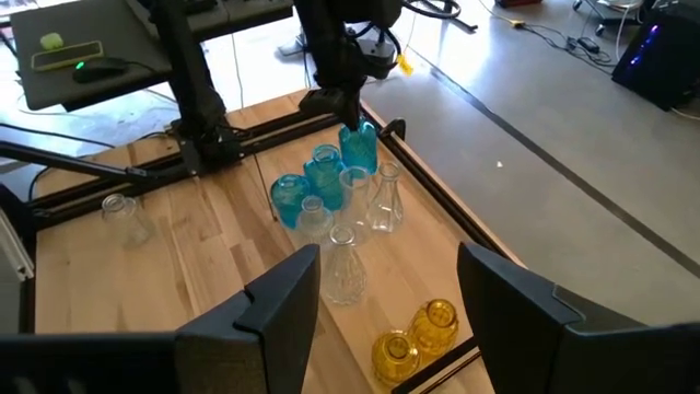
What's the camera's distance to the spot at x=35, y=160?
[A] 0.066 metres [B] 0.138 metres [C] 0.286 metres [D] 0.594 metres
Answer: D
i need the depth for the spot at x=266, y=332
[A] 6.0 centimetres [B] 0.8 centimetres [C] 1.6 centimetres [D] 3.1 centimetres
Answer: A
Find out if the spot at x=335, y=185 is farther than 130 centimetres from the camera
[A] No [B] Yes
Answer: A
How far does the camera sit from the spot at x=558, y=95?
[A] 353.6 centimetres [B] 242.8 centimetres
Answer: B
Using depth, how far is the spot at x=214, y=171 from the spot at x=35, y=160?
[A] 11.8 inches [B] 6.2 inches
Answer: A
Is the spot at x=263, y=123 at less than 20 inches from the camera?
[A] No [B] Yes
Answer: A
